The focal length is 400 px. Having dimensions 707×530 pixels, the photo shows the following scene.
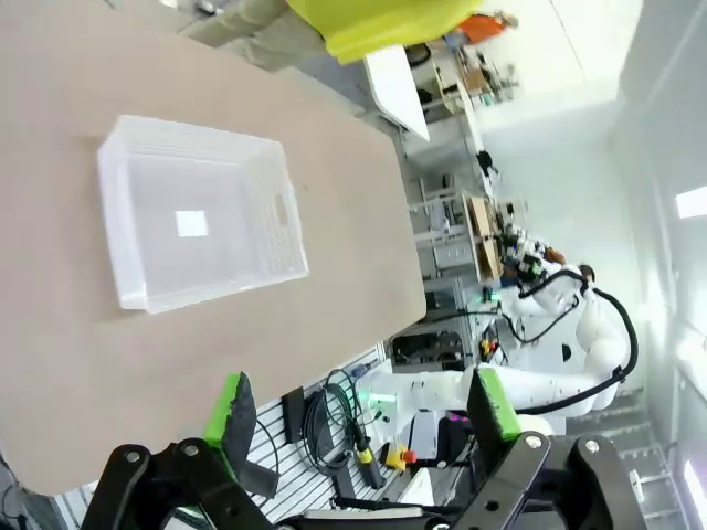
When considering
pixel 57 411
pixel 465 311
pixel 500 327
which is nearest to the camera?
pixel 57 411

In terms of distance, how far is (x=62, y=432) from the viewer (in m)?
0.303

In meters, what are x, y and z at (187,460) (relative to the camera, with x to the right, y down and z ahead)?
(-0.045, 0.051, 0.093)

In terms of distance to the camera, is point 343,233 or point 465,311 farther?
point 465,311

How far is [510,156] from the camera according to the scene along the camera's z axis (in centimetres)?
449.9

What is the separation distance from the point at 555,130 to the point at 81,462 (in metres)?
4.873

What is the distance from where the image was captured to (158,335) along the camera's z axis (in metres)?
0.437

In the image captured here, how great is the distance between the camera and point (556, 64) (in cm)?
380.4

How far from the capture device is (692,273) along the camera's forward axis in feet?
8.012

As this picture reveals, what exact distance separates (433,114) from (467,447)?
10.841ft

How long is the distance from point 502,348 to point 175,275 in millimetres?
2835

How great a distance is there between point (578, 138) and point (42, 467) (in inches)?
200.40

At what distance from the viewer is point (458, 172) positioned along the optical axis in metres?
4.640

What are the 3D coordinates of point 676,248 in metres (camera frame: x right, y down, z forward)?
(2.844, -0.192, 2.701)

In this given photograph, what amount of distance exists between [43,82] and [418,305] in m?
1.075

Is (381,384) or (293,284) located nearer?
(293,284)

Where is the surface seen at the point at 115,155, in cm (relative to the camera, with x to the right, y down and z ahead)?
(-24.9, -12.1, 35.7)

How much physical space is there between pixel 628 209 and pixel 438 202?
2.305 meters

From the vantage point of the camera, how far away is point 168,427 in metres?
0.420

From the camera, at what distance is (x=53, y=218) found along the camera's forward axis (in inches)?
13.31

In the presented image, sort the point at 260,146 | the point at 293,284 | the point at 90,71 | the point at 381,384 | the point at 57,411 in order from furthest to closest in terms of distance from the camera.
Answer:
the point at 381,384 → the point at 293,284 → the point at 260,146 → the point at 90,71 → the point at 57,411

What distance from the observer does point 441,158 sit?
4.406 m
